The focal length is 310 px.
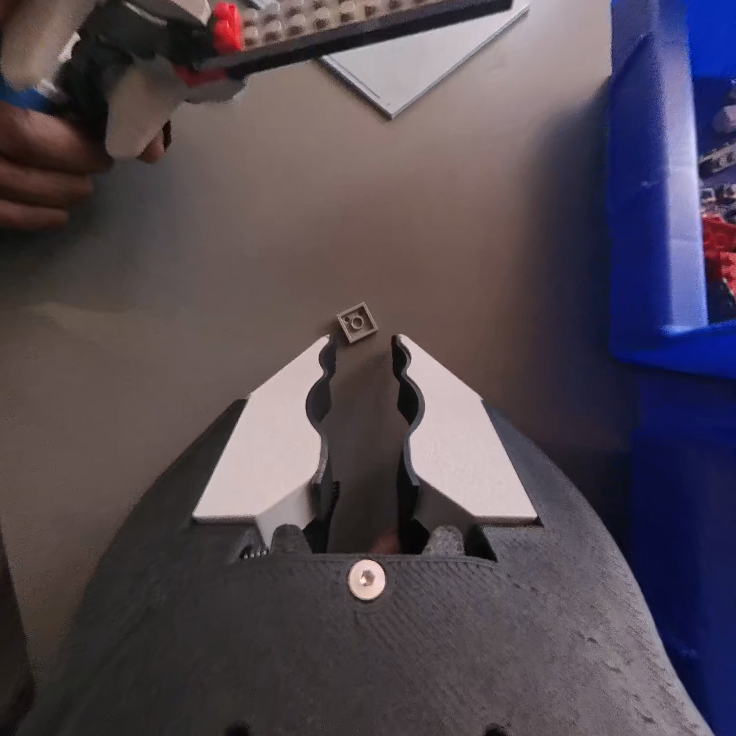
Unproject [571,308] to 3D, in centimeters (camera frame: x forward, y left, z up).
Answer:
(16.0, -10.6, 3.1)

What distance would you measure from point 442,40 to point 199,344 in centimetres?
24.4

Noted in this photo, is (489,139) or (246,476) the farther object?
(489,139)

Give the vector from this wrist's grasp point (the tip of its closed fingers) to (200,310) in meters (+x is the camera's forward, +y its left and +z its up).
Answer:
(0.015, 0.089, 0.016)

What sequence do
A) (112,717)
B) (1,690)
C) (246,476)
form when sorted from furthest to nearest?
(1,690), (246,476), (112,717)

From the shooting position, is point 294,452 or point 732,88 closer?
point 294,452

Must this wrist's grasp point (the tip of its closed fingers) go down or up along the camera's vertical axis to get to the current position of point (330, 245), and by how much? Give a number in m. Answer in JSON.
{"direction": "up", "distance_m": 0.054}

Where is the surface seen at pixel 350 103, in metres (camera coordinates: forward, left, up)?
(0.193, 0.011, 0.165)

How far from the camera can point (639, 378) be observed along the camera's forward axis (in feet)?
0.495

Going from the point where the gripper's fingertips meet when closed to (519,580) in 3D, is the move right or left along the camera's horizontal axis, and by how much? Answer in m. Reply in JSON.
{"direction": "right", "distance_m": 0.027}

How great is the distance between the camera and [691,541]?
93 millimetres

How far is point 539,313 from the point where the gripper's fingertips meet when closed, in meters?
0.092

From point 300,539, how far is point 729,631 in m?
0.121

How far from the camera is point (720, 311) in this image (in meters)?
0.141

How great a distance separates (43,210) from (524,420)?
260mm

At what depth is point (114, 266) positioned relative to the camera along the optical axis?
0.175 meters

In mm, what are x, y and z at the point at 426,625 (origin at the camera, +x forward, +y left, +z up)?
(46, -9, -38)

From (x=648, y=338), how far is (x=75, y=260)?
0.279 m

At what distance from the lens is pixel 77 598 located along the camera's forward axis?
13.9 cm

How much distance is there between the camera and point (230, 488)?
68 mm

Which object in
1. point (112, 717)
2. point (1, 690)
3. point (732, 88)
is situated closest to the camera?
point (112, 717)

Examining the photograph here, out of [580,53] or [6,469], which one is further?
[580,53]

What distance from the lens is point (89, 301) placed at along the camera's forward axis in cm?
17.1

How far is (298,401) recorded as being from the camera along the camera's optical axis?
9.4 cm

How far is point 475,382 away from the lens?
154mm

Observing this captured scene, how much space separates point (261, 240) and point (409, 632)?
184 millimetres

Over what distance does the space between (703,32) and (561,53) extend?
6.8cm
